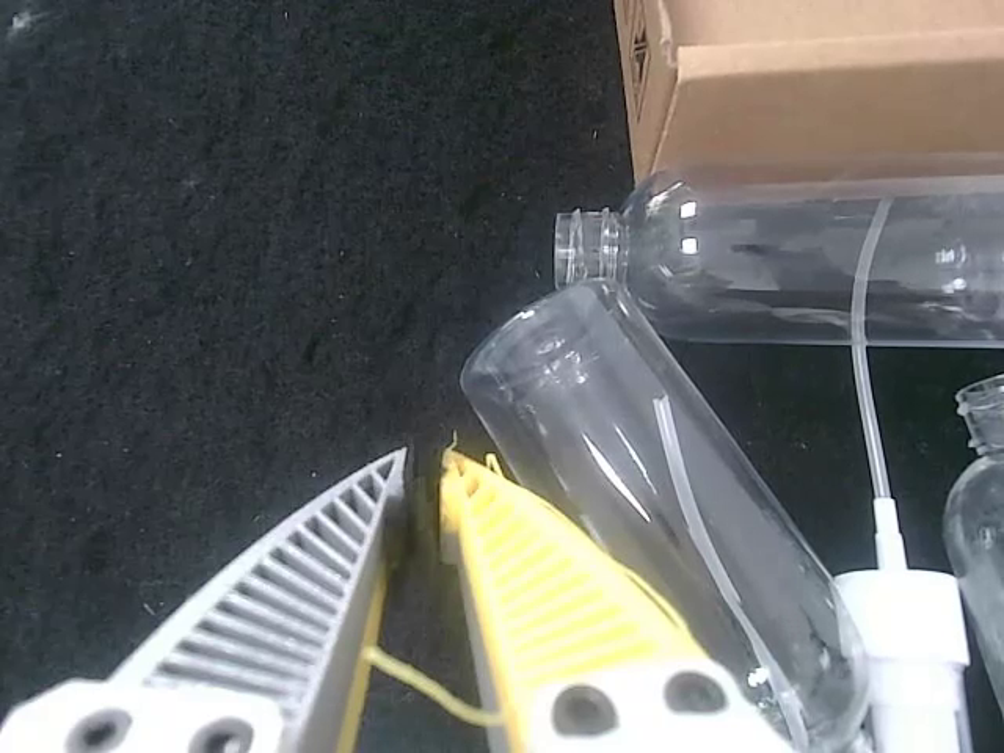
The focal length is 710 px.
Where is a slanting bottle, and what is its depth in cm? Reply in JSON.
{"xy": [974, 513], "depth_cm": 14.4}
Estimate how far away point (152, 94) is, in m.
0.224
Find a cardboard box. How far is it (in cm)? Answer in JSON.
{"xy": [761, 82], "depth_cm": 14.5}
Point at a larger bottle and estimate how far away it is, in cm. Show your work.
Pixel: (727, 262)
Endpoints: (778, 340), (781, 185)
Apparent size = √((781 − 778)² + (340 − 185)²) = 155 px
Physical size ≈ 3.4 cm
Distance = focal length × physical size ÷ apparent size = 710 × 3.4 ÷ 155 = 15.6 cm
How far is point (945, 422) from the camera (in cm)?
16.7
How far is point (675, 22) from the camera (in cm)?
21.4
